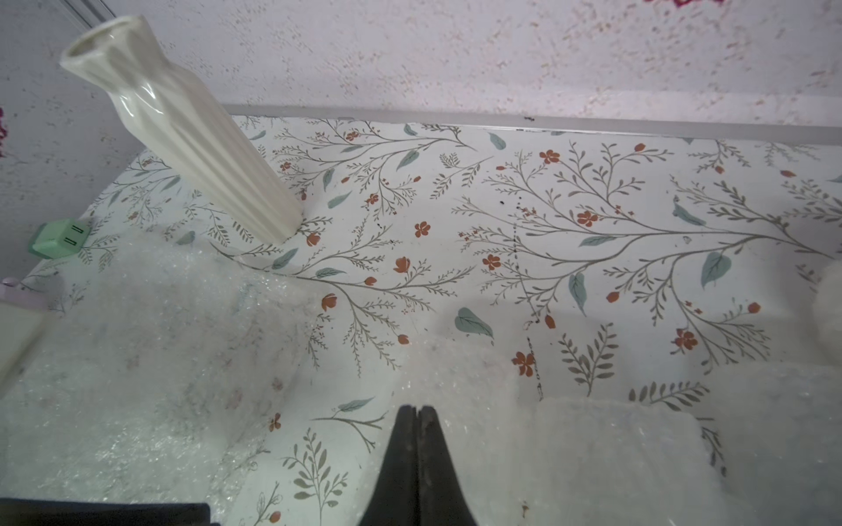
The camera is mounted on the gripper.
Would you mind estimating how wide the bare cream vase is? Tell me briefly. Approximately 6cm.
